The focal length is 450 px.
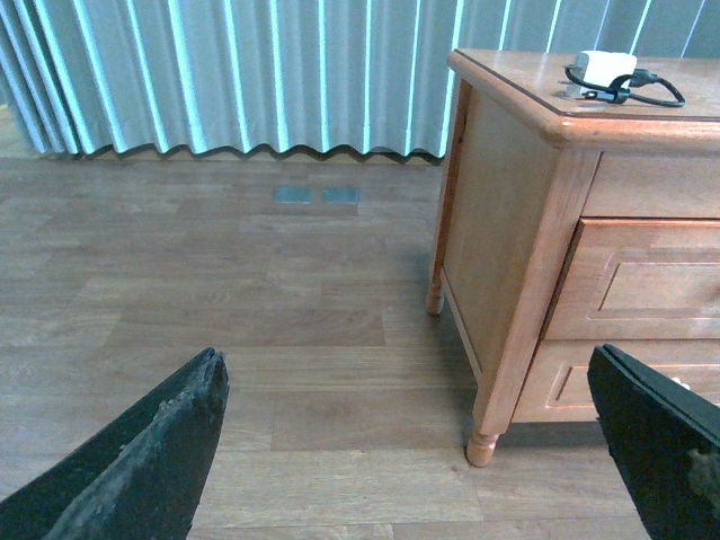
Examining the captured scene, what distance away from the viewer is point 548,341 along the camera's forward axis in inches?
19.77

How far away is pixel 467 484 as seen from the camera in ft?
2.14

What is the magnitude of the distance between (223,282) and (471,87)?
717 mm

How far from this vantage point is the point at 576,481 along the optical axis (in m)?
0.66

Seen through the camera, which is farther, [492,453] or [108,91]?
[108,91]

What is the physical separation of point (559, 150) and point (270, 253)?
923 millimetres

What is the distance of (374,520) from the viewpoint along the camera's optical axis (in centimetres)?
60.5

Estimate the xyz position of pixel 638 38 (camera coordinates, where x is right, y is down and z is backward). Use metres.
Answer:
(1.026, -0.852, -1.652)

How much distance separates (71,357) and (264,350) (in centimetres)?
37.1

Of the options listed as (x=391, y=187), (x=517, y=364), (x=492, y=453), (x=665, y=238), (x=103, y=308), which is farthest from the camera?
(x=391, y=187)

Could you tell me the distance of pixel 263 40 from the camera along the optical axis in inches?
64.75

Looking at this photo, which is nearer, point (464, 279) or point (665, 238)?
point (665, 238)

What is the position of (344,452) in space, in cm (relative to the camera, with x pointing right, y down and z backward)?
(-2.4, 28.4, -69.5)

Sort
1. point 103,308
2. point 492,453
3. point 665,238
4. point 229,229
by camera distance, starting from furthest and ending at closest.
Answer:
point 229,229 > point 103,308 > point 492,453 > point 665,238

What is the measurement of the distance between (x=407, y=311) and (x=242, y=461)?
0.48 meters

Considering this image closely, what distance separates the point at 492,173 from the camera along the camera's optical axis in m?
0.61

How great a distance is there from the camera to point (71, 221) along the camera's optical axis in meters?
1.37

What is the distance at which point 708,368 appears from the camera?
0.54 meters

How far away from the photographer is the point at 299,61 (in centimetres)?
170.6

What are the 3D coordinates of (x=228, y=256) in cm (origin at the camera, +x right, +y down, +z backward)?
(-35.2, -3.6, -120.2)

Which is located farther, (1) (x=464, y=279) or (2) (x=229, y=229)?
(2) (x=229, y=229)

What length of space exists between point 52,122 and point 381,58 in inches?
51.00

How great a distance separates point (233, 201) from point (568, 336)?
1259mm
